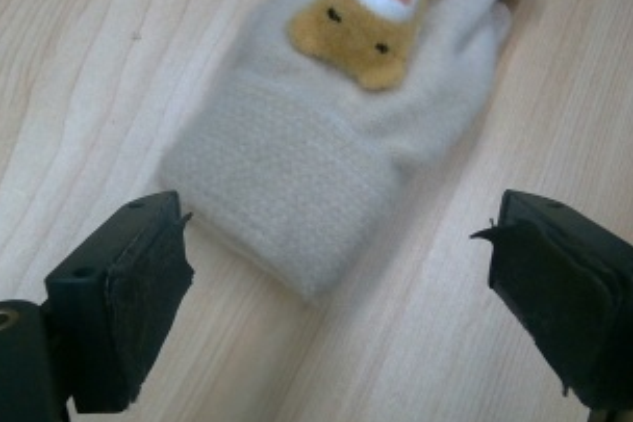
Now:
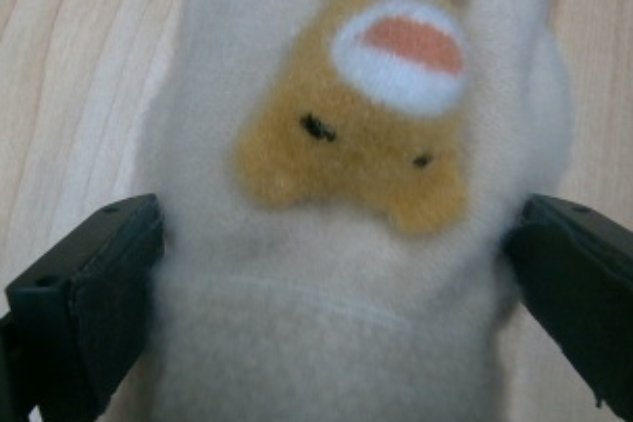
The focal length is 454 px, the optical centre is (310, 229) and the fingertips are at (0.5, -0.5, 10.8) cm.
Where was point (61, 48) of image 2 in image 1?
out of view
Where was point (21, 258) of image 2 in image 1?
[157, 96]
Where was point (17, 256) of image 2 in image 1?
[154, 94]
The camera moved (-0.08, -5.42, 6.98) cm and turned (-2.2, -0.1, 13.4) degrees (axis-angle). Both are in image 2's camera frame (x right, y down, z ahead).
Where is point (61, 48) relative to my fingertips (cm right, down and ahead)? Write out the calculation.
Match in image 1: out of view, so can't triangulate
Depth ≈ 12.9 cm
Right of the camera = (x - centre x) × depth / focal length = (61 - 310) × 12.9 / 454 = -7.1 cm
Down from the camera = (y - centre y) × depth / focal length = (48 - 229) × 12.9 / 454 = -5.1 cm
From the fingertips = (right, down, depth) - fingertips = (-7.1, -5.1, 12.9) - (0.5, -0.5, 10.8) = (-7.6, -4.6, 2.1) cm
Between the fingers? no
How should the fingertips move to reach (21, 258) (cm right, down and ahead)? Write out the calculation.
Match in image 1: (157, 96)
Lens distortion: small
Corrected for the turn = (157, 96) rotated by (2.2, 0.1, -13.4) degrees = (127, 117)
Parallax in y = 117 - 258 = -141 px
Pixels from centre = 117 - 229 = -112 px
Depth = (focal length × move down - pixels from centre × move ahead) / parallax = (454 × (-5.42) - (-112) × 6.98) / (-141) = (-2460.68 - (-781.76)) / (-141) = -1678.92 / (-141) = 11.9 cm
Right of the camera = (x - centre x) × depth / focal length = (21 - 310) × 11.9 / 454 = -7.6 cm
Down from the camera = (y - centre y) × depth / focal length = (258 - 229) × 11.9 / 454 = 0.8 cm
From the fingertips = (right, down, depth) - fingertips = (-7.6, 0.8, 11.9) - (0.5, -0.5, 10.8) = (-8.1, 1.3, 1.1) cm
Between the fingers? no
